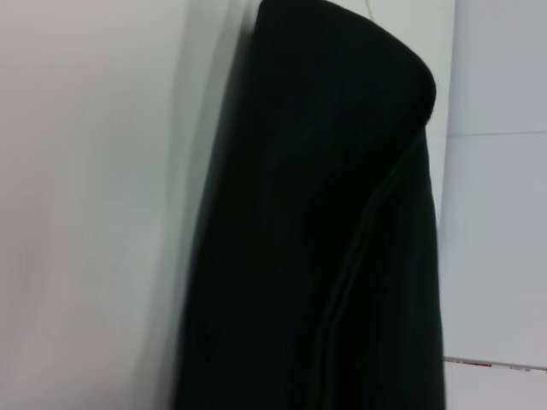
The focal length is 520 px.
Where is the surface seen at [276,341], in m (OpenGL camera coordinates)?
(0.003, -0.046, -0.181)

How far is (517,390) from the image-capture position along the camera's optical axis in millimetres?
706

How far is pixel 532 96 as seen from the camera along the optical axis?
84.1 centimetres

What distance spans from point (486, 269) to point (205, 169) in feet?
2.26

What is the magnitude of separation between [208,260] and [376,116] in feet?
0.30

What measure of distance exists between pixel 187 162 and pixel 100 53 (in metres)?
0.05

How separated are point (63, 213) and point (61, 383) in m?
0.04

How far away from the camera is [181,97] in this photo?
180 mm

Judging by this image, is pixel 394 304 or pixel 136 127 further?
pixel 394 304

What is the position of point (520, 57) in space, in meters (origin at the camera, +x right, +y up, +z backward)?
(0.418, 0.251, -0.872)

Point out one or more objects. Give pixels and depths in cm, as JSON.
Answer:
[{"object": "shirt", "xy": [325, 231], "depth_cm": 20.0}]

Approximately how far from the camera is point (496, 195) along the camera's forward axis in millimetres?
813

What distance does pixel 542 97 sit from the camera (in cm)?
83.5

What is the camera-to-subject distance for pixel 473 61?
35.55 inches

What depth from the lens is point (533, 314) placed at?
0.73 meters

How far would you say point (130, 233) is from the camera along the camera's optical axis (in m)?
0.16

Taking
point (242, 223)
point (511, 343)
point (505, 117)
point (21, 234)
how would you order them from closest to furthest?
point (21, 234)
point (242, 223)
point (511, 343)
point (505, 117)

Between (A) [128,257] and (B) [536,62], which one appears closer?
(A) [128,257]
